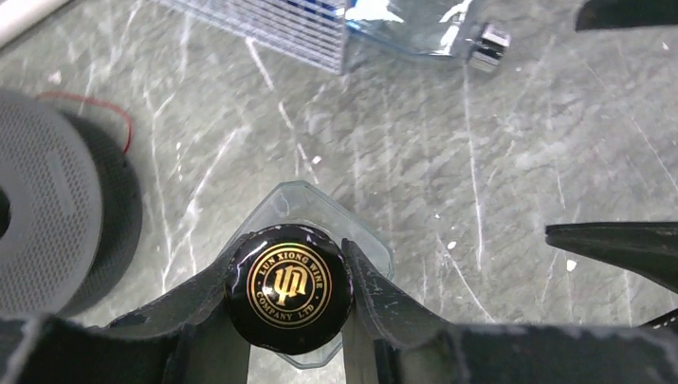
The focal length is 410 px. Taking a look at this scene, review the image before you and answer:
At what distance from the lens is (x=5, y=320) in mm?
32

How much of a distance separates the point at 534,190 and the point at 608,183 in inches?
2.62

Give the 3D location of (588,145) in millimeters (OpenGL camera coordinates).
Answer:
(224, 42, -378)

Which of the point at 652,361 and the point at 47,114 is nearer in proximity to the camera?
the point at 652,361

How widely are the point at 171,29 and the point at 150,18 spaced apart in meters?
0.023

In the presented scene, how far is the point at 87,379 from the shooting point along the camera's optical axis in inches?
1.17

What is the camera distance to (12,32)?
360 mm

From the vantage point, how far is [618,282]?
1.212 ft

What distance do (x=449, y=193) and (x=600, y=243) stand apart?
0.243 metres

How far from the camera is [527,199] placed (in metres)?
0.373

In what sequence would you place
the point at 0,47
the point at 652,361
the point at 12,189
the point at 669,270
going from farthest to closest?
the point at 0,47, the point at 12,189, the point at 669,270, the point at 652,361

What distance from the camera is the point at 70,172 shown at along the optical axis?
0.981 feet

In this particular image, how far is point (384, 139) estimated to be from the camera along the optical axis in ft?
1.229

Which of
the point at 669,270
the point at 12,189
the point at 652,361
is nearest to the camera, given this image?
the point at 652,361

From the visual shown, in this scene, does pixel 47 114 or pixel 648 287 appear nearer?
pixel 47 114

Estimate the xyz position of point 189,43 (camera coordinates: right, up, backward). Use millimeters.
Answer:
(-140, 139, -377)

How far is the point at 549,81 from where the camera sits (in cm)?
38.2

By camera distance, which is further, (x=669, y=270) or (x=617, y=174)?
(x=617, y=174)

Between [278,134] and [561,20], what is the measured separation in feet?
0.922

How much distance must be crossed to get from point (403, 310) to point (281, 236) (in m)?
0.038

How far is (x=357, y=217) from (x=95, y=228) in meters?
0.211

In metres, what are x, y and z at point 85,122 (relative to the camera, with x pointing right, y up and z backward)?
(-0.234, 0.064, -0.366)

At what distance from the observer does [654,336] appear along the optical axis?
0.036 meters
